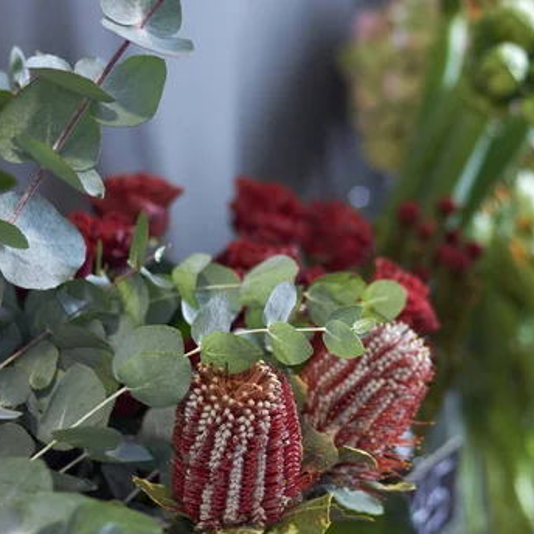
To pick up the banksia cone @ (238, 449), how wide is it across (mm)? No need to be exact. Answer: ~73mm.
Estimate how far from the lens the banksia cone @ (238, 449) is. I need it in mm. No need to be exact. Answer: ~768mm.
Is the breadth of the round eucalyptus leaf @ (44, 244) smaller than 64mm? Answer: Yes.
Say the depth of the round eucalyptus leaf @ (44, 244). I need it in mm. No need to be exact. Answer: ~800mm.
